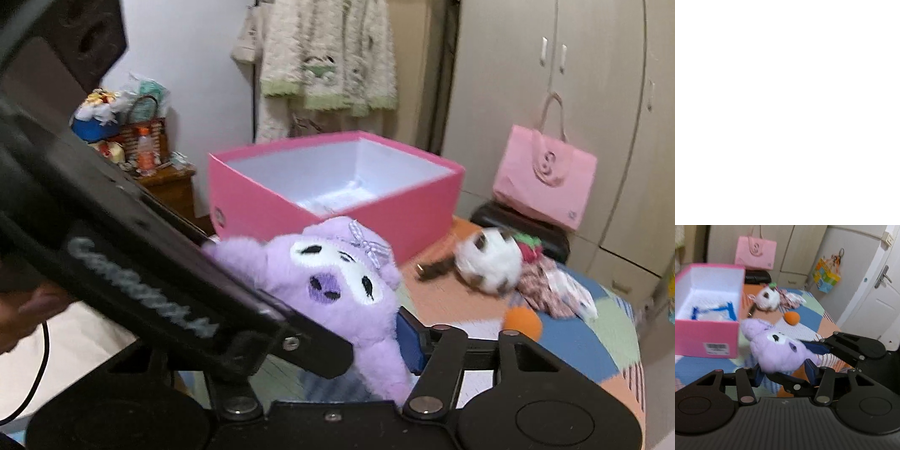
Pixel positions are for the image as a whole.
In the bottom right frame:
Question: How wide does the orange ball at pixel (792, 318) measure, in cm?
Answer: Looks like 5.0 centimetres.

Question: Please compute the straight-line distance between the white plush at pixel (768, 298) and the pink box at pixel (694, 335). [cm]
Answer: I'd say 24.4 centimetres.

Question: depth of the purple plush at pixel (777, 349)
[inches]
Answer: 5.3 inches from the camera.

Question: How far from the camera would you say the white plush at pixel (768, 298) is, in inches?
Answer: Looks like 14.9 inches.

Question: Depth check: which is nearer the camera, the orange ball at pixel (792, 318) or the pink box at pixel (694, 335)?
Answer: The pink box, it seems.

